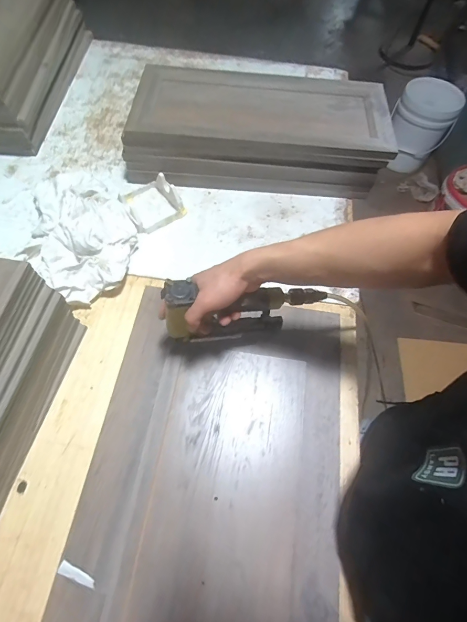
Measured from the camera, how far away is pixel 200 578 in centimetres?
42.6

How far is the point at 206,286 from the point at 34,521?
0.405m

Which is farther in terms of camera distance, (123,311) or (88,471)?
(123,311)

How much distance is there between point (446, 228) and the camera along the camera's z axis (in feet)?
1.089

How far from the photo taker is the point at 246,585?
0.428m

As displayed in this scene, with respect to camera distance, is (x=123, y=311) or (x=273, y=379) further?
(x=123, y=311)

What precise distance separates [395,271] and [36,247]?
2.026 feet

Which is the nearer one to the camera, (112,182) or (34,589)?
(34,589)

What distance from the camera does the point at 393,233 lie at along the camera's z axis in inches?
14.09

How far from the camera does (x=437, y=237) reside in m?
0.335

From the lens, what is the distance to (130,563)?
1.422 ft

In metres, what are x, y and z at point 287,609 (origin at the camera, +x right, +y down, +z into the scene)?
(0.068, 0.376, 0.428)

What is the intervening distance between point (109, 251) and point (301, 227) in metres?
0.396

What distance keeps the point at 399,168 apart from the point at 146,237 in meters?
1.917

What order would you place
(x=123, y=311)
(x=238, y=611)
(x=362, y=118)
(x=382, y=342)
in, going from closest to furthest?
(x=238, y=611), (x=123, y=311), (x=362, y=118), (x=382, y=342)

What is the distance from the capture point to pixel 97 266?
2.069 ft

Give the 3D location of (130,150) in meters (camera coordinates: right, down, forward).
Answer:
(-0.212, -0.331, 0.702)

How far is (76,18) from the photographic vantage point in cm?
98.2

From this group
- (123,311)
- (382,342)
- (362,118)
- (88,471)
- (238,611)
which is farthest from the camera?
(382,342)

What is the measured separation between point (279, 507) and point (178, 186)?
2.161 ft

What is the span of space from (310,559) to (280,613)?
7.0 cm

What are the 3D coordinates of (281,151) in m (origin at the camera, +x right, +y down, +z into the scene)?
(0.096, -0.318, 0.677)

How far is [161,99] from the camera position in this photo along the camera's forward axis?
72.6 cm
